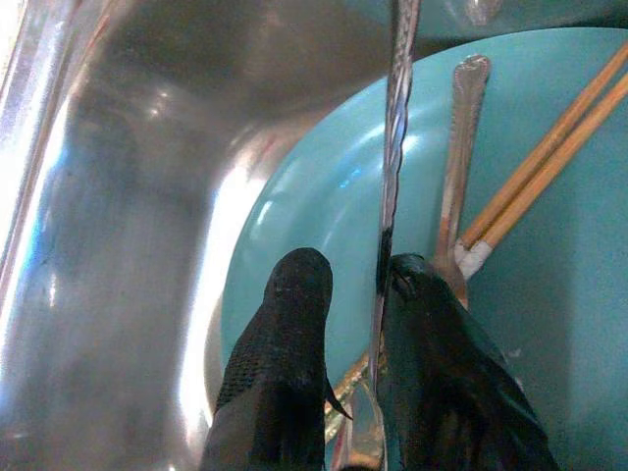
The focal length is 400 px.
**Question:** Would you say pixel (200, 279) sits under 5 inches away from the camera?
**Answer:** no

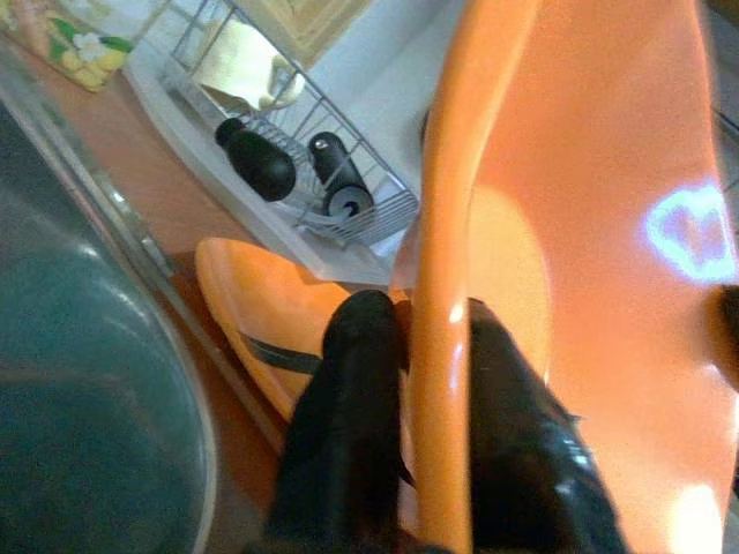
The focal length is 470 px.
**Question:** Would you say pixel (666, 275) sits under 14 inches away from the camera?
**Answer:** yes

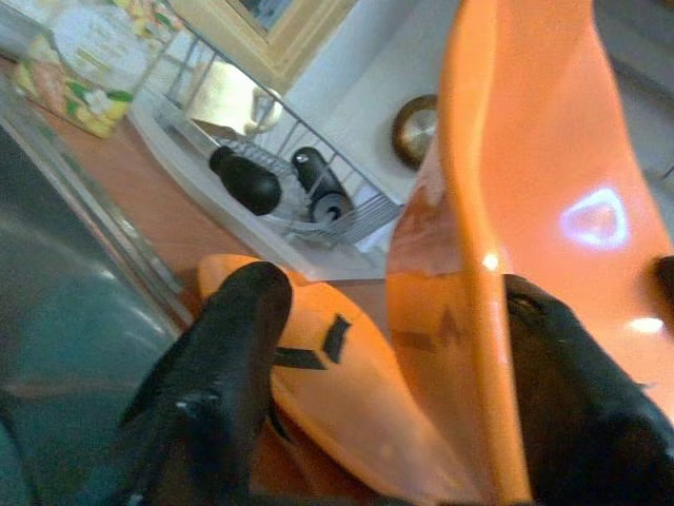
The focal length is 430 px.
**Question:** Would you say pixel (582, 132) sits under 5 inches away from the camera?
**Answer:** no

